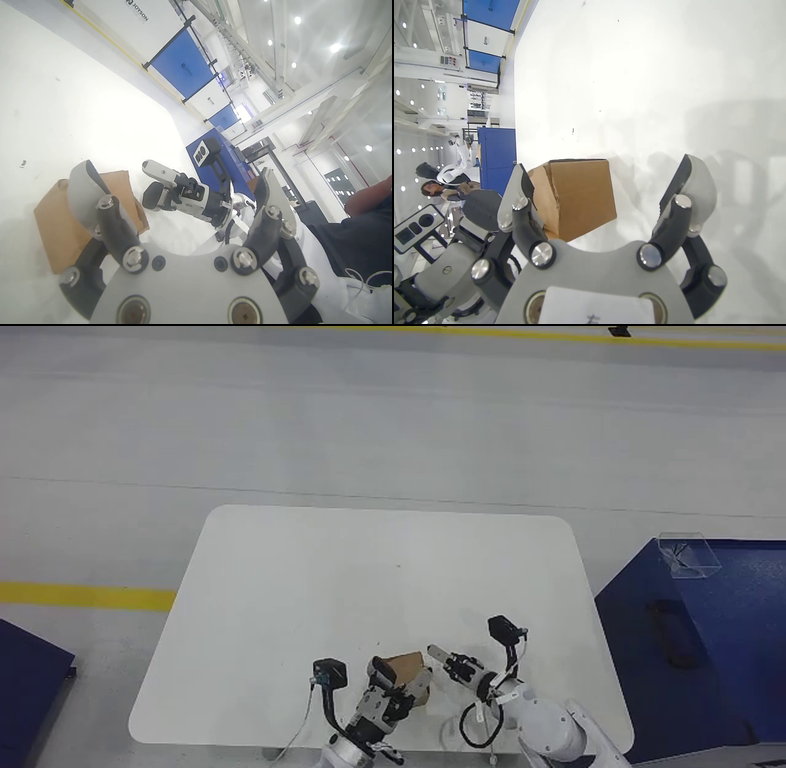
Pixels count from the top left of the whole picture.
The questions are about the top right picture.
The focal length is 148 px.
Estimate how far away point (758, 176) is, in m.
0.093
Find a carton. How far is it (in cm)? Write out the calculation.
Location: (580, 195)
Endpoints: (567, 159), (579, 236)
Span in the image = √((579 - 567)² + (236 - 159)²) = 78 px
Real span ≈ 8.0 cm
Depth = focal length × real span / span in the image = 148 × 8.0 / 78 = 15.2 cm
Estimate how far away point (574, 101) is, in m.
0.255
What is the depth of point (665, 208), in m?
0.083
